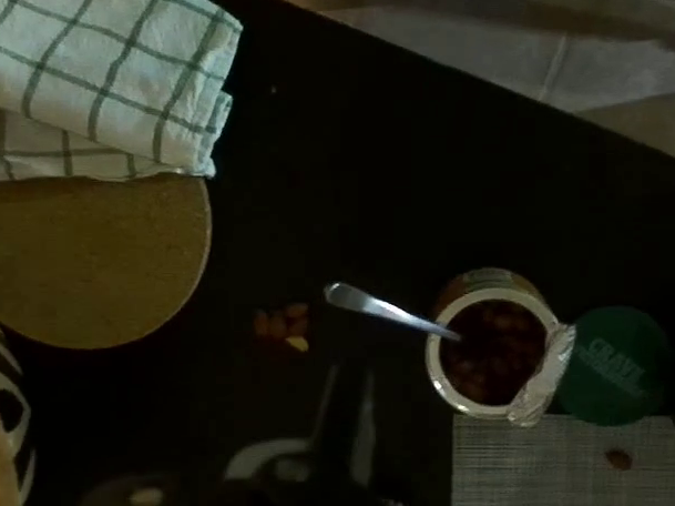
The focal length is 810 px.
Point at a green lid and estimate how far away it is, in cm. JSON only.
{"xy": [611, 364], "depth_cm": 56.4}
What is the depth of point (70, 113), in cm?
47.8
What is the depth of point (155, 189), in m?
0.528
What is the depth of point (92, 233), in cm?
53.6
